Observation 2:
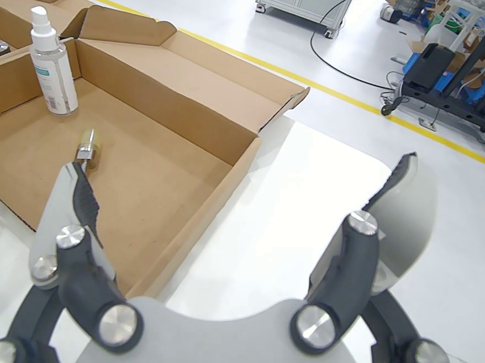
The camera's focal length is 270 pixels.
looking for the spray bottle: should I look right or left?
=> left
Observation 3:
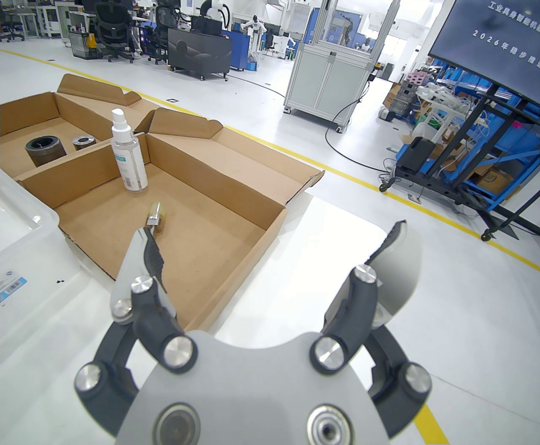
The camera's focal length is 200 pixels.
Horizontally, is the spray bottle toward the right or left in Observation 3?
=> left
